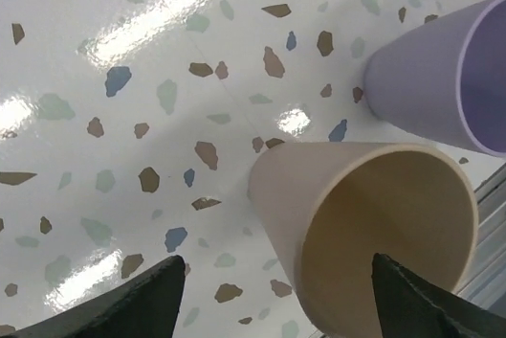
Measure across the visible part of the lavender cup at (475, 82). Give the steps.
True size ≈ 7.7 cm
Endpoints: (449, 15), (504, 156)
Size in pixels = √((504 − 449)² + (156 − 15)²) = 151 px
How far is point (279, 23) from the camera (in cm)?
23.6
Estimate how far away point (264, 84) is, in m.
0.242
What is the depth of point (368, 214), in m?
0.216
